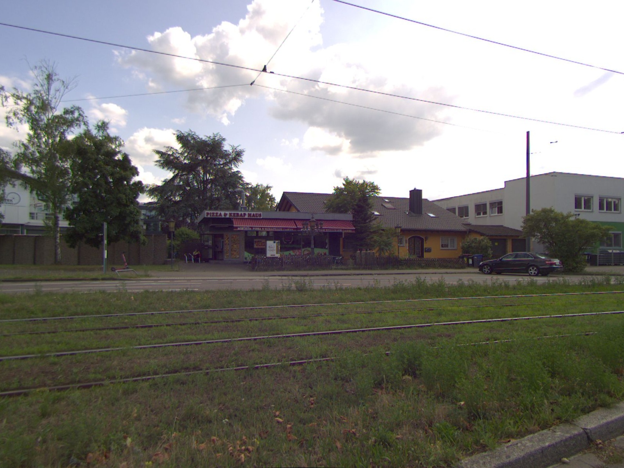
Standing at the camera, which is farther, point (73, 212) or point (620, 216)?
point (620, 216)

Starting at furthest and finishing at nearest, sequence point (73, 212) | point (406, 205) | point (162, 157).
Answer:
point (162, 157) > point (406, 205) > point (73, 212)

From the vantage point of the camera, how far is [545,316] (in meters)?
8.20

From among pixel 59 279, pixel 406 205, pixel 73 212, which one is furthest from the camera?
pixel 406 205

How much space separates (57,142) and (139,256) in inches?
392

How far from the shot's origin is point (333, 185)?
34720 millimetres

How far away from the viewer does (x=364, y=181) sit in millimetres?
33900

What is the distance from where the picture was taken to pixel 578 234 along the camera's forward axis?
2735 cm

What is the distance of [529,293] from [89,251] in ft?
97.8

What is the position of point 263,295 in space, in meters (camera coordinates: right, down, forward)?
(-1.33, 1.63, 10.53)

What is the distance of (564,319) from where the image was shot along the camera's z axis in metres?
7.85

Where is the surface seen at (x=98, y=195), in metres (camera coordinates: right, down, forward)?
(-14.28, -2.46, 25.36)

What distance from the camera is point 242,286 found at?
43.8 feet

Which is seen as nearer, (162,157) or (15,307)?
(15,307)

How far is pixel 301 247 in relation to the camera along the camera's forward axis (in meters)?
31.4

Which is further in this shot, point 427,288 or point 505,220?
point 505,220

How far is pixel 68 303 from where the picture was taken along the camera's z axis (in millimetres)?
8714

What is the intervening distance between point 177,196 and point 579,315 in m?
57.6

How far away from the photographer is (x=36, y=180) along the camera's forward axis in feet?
82.4

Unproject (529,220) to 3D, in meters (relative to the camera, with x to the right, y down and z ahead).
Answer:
(15.96, -0.94, 28.65)

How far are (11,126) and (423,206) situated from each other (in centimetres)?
3859

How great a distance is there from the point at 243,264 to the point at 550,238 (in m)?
22.6

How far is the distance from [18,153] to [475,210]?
52.9m
